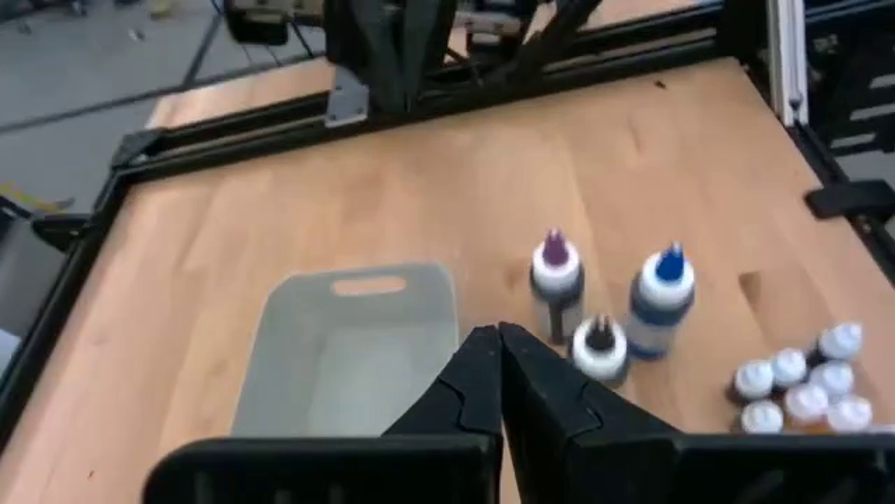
Operator: Taking x to grow rightward, would the offset dx = x_centre - x_object for the bottle at column 663, row 287 be positive or negative? Answer in JSON.
Robot: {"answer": "negative"}
Operator: Calling sorted(objects, key=lambda o: o.y) on pixel coordinates with y pointing down, which is first, the round white cap at column 762, row 413 or the bottle at column 663, row 287? Answer in JSON.
Robot: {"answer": "the bottle"}
